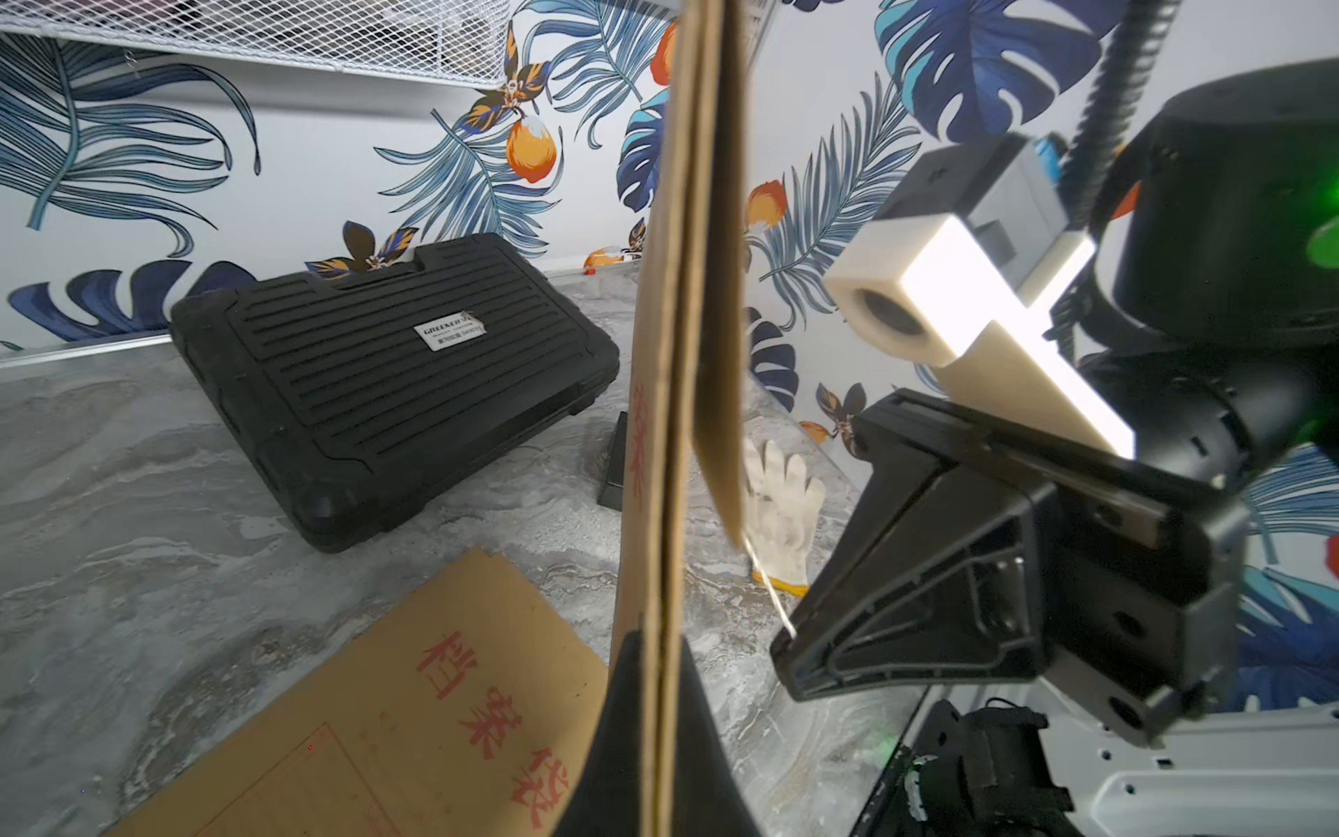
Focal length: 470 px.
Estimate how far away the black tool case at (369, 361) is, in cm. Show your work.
Actual size ≈ 36.1 cm
Opposite edges: (238, 444), (529, 263)
Size in the image = sqrt((529 - 238)^2 + (444 - 263)^2) = 343 px
Depth = focal length * actual size / size in the image = 470 * 36.1 / 343 = 49.5 cm
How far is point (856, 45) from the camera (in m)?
0.61
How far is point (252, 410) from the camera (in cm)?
39.0
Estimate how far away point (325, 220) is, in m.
0.52
